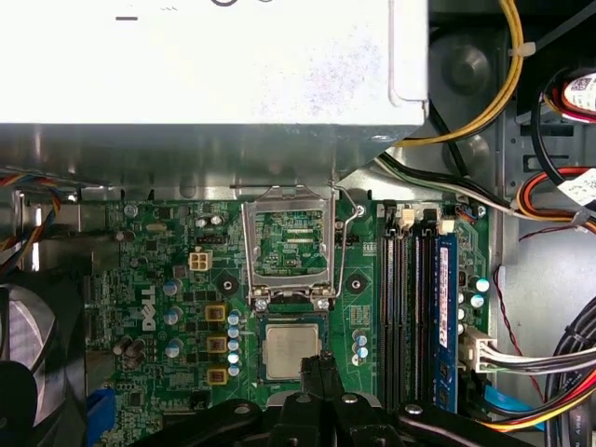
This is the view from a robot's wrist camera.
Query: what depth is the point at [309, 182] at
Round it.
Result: It's about 19 centimetres away.
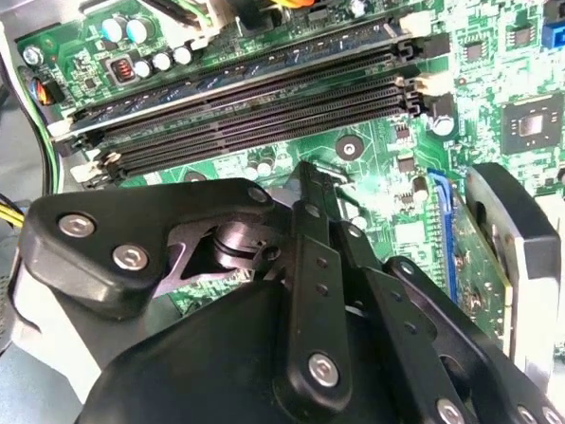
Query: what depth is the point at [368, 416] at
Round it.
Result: It's about 7 centimetres away.
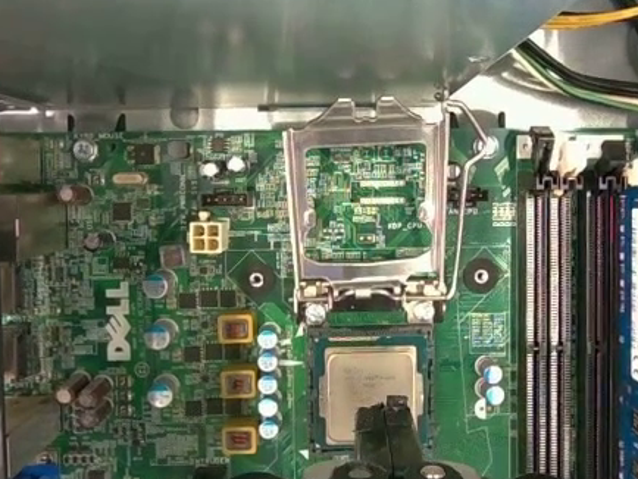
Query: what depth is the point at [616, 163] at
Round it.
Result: It's about 17 centimetres away.
